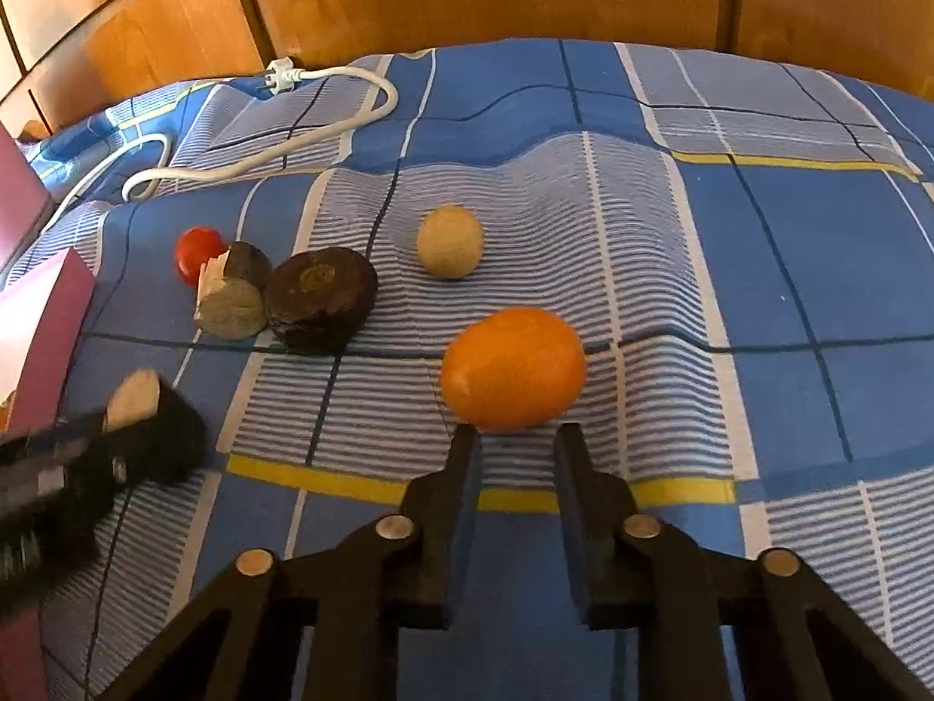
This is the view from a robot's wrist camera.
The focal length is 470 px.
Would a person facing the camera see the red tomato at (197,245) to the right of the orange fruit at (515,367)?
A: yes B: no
A: yes
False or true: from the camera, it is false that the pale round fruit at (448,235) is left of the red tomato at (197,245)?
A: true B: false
A: true
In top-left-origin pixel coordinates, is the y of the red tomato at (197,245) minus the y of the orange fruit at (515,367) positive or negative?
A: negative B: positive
A: negative
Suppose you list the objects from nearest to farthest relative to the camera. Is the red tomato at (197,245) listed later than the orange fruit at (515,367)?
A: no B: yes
B: yes
